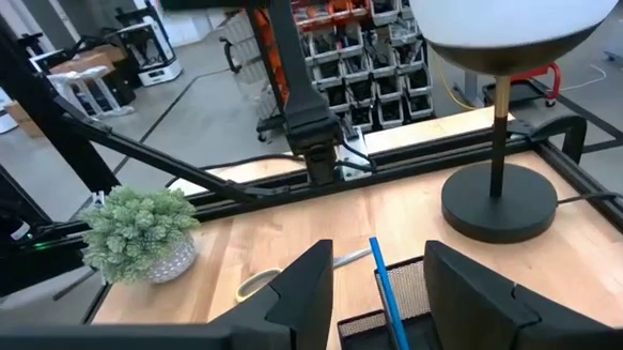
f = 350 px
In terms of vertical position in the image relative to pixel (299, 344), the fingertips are further up.
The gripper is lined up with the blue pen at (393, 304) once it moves 35 mm right and 150 mm down.
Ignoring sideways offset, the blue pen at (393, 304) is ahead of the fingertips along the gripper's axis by 165 mm.
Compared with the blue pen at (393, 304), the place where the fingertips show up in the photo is higher.
